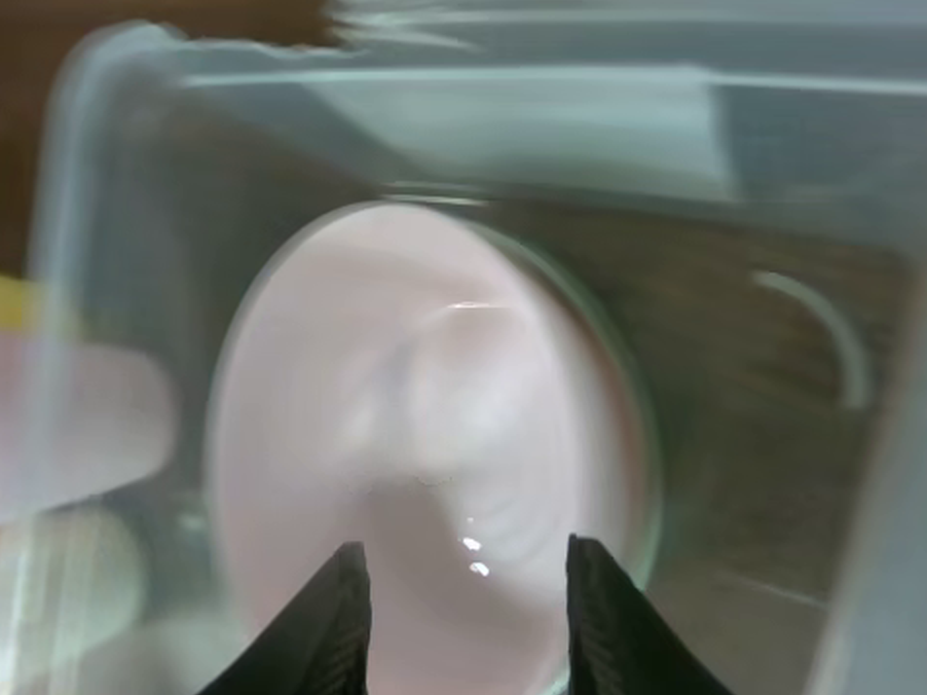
### robot gripper, avoid the container at (840, 139): which vertical image direction?
down

### Determine whether the container at (840, 139) lies to the left or right of the gripper fingers in image coordinates.
right

